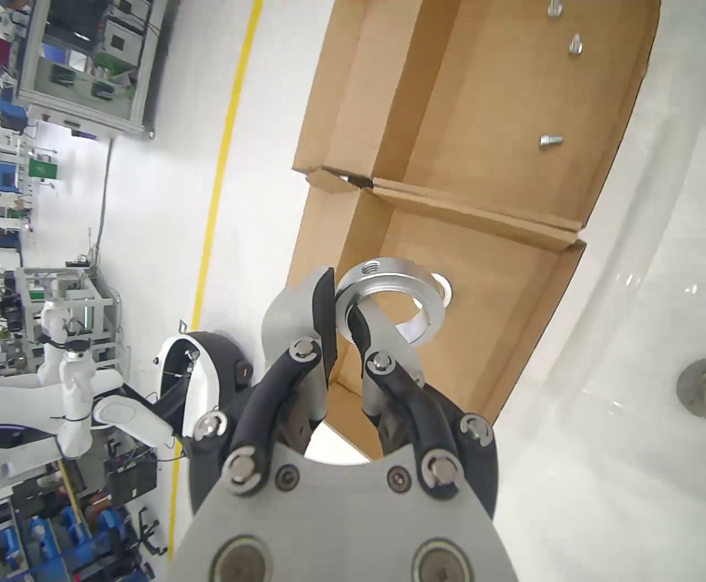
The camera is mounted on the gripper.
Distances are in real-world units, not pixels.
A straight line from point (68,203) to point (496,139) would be 587.1 cm long.
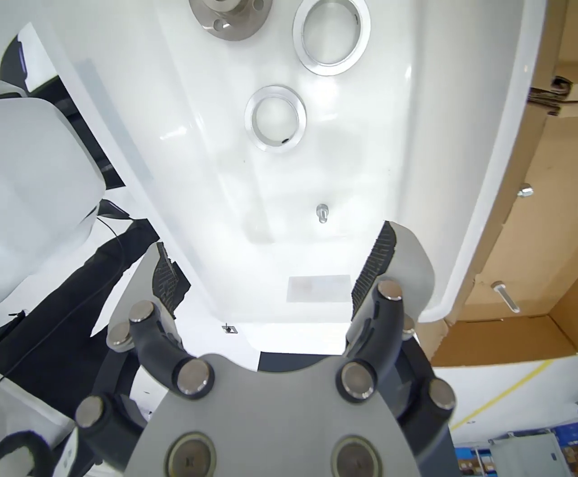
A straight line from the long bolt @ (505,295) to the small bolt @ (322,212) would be 26.5 cm long.
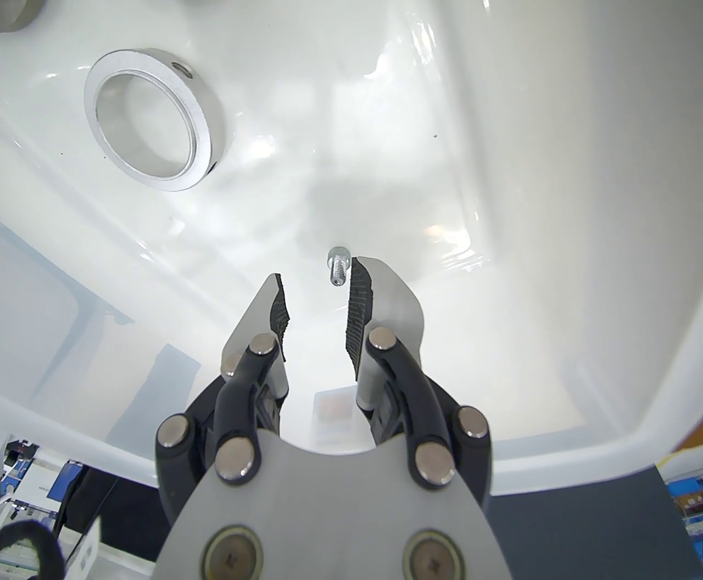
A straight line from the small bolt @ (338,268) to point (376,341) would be 6.1 cm long.
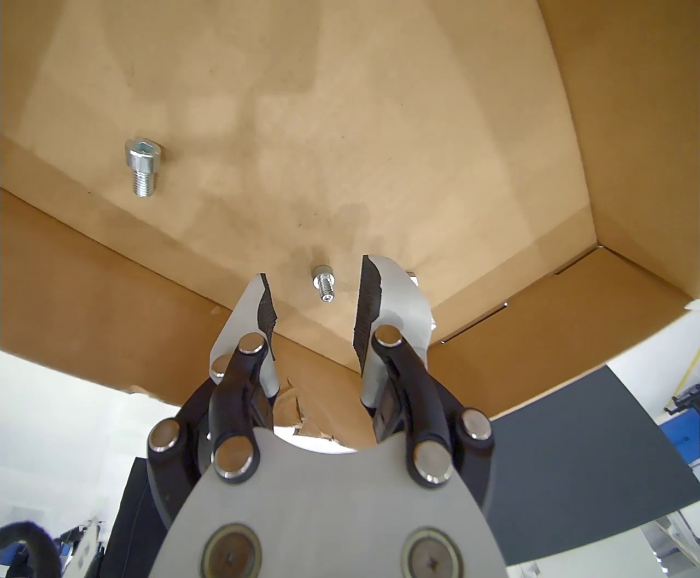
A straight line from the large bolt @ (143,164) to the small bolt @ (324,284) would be 9.3 cm long.
